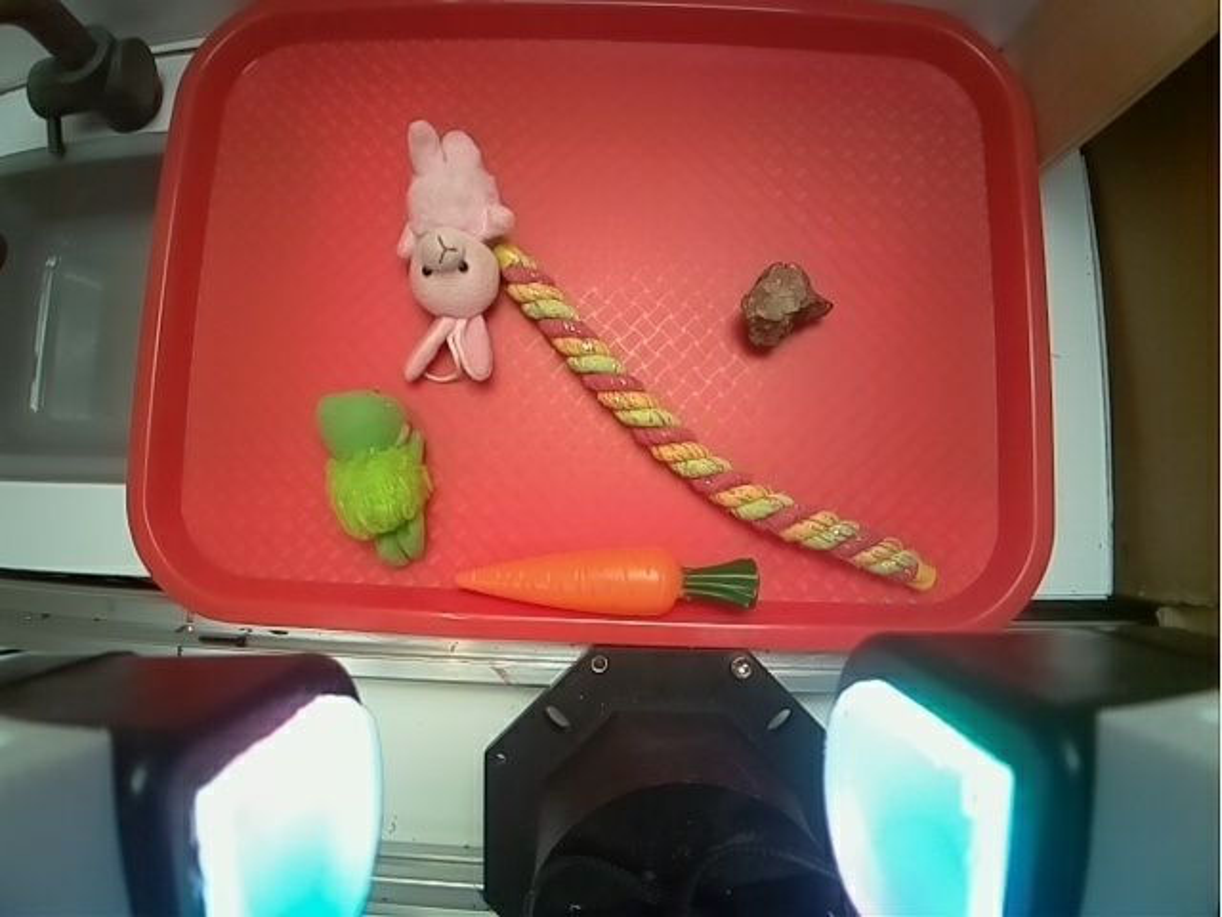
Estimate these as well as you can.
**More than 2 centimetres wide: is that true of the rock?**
yes

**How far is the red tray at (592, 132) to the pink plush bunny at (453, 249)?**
around 9.6 centimetres

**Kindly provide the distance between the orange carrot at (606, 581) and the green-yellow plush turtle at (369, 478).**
around 10.9 centimetres

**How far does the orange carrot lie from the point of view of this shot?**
around 26.3 centimetres

